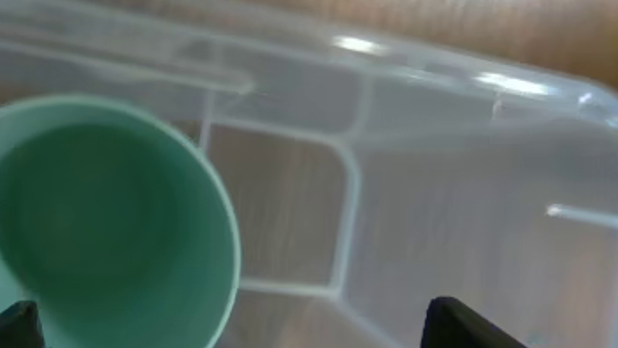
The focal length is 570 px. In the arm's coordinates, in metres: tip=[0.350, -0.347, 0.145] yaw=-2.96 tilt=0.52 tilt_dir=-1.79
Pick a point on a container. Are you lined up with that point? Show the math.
Container: pixel (439, 171)
Where the gripper would land: (161, 212)
Gap right in the image ~ 0.135 m
Gap up in the image ~ 0.017 m
Image right, in the arm's axes = (cos(yaw), sin(yaw)) = (cos(-2.96), sin(-2.96)) = (-0.984, -0.181)
Image up, in the arm's axes = (-sin(yaw), cos(yaw)) = (0.181, -0.984)
Move = gap right * image right + gap up * image up = 0.135 * (-0.984, -0.181) + 0.017 * (0.181, -0.984) = (-0.130, -0.041) m
Target = tip + move = (0.350, -0.347) + (-0.130, -0.041) = (0.220, -0.388) m
Length of the move = sqrt((-0.130)**2 + (-0.041)**2) = 0.136 m
Lined up (within 0.02 m)? 0.136 >= 0.02, so no
